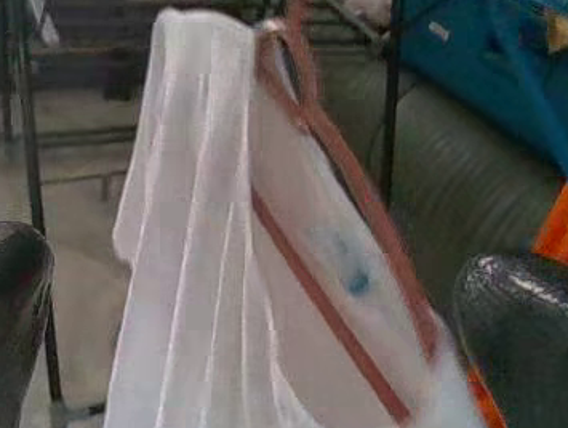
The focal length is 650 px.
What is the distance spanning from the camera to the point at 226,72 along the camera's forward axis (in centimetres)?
33.3

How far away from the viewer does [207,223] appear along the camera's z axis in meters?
0.345

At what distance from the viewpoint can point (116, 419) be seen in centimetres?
46.6

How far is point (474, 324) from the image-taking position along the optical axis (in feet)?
0.332

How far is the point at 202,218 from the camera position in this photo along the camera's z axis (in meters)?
0.346

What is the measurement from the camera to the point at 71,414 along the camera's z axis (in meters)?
0.919

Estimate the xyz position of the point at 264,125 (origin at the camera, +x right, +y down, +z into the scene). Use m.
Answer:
(-0.010, -0.043, 0.321)

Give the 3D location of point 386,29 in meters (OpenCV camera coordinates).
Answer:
(0.150, -0.274, 0.998)

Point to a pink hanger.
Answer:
[359,186]

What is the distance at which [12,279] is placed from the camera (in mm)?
81

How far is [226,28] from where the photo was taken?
33.5 cm
